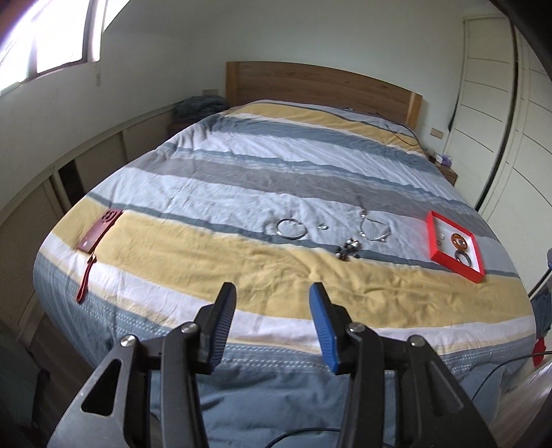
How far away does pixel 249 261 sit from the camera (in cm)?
40.8

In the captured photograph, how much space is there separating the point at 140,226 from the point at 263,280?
324 mm

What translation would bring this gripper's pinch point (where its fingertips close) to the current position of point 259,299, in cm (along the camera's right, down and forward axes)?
(-2.3, 8.0, 21.9)

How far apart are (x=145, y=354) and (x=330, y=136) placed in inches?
51.38

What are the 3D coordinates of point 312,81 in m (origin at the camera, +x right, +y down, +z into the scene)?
(0.342, -1.327, 1.503)

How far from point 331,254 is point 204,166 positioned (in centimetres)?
53.7

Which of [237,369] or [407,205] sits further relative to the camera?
[407,205]

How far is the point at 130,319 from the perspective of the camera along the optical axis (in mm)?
271

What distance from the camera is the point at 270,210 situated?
0.534 meters

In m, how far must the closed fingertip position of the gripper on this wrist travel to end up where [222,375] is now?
0.207

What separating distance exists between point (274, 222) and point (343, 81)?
1.724m

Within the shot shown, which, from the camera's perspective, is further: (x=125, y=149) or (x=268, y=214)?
(x=125, y=149)

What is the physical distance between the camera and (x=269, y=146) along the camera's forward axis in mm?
902

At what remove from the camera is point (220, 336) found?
80mm

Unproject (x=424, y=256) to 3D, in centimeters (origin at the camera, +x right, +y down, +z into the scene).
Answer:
(39.6, 6.3, 45.0)

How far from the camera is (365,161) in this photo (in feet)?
2.940

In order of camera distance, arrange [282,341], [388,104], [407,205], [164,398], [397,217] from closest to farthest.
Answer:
[164,398]
[282,341]
[397,217]
[407,205]
[388,104]

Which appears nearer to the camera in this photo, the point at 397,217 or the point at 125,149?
the point at 397,217

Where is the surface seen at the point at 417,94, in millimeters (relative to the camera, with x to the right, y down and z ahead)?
(1341, -1277, 1308)

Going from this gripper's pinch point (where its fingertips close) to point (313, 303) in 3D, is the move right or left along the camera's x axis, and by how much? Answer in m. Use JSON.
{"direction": "right", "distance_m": 0.021}

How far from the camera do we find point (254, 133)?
107.4 centimetres

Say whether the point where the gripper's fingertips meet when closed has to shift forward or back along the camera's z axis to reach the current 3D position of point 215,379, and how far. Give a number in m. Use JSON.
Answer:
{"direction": "forward", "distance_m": 0.106}

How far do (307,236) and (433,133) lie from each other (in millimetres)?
2195

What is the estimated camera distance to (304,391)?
0.713ft

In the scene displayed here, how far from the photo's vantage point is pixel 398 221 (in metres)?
0.552

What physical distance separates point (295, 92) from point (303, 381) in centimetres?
199.4

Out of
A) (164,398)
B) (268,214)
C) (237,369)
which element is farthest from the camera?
(268,214)
